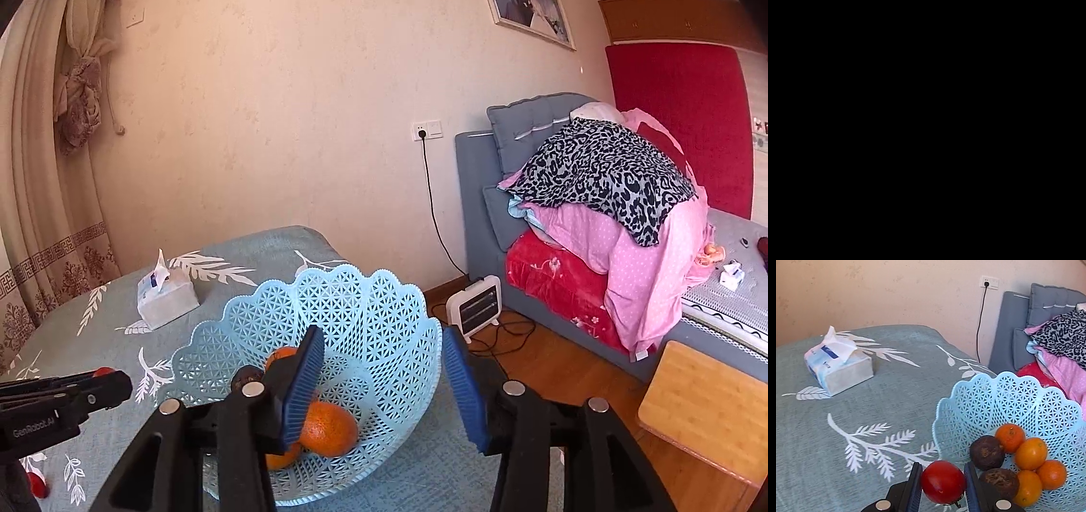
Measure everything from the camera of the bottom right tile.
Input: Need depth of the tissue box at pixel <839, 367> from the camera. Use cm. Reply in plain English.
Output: It's about 28.7 cm away.
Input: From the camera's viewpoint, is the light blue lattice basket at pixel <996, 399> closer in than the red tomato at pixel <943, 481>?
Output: No
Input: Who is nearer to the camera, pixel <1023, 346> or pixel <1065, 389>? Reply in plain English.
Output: I'd say pixel <1065, 389>.
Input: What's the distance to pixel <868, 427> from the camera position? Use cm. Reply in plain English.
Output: 24.8 cm or so.
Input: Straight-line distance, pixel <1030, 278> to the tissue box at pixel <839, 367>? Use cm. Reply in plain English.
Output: It comes to 174.7 cm.
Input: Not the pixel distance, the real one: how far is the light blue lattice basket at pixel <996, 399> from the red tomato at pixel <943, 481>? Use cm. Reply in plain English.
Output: approx 19.7 cm
